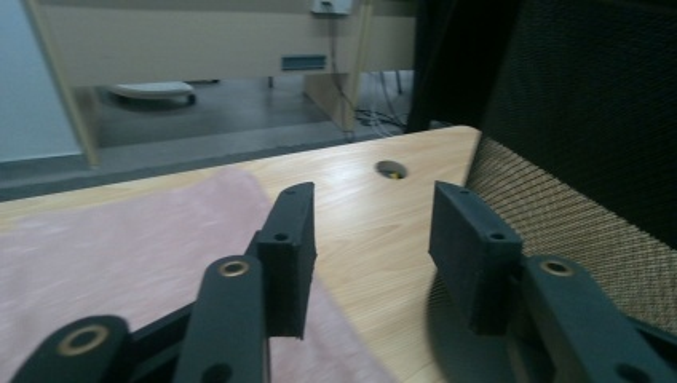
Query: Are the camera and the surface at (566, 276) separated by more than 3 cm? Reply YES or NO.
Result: YES
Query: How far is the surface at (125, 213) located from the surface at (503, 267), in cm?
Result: About 40.6 cm
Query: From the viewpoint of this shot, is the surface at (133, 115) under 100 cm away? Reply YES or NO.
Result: NO
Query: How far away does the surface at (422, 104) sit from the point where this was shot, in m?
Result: About 1.510 m
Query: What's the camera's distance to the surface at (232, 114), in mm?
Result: About 1857 mm
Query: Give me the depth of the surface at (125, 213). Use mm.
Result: About 377 mm
